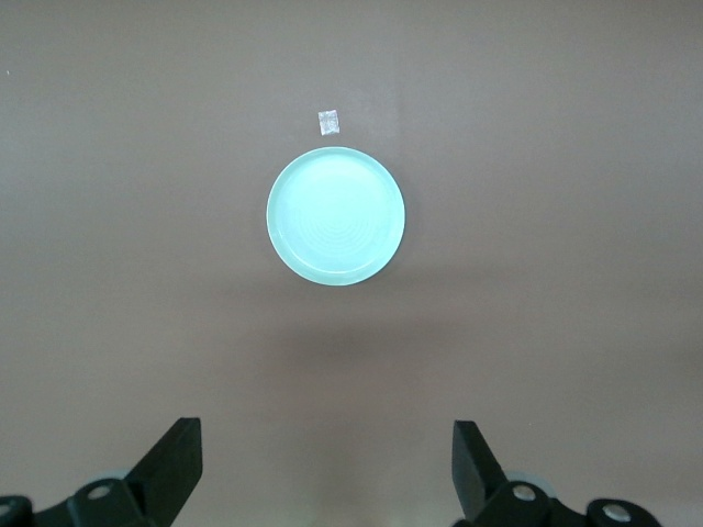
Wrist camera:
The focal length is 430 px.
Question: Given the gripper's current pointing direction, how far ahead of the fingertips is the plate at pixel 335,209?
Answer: 43.0 centimetres ahead.

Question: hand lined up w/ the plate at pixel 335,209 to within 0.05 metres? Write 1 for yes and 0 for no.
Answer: 0

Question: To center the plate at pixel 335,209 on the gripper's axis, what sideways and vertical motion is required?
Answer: It's 1.7 centimetres to the left and 10.6 centimetres up.

